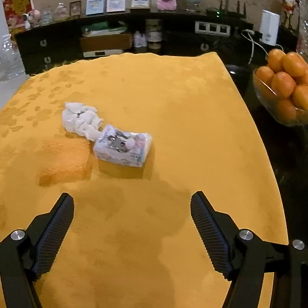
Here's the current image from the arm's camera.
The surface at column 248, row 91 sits 42.2 centimetres from the camera.
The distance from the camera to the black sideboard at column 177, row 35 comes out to 107.4 centimetres.
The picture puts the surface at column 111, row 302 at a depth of 15.0 centimetres.
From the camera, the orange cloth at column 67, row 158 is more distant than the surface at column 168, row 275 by 8.1 centimetres.
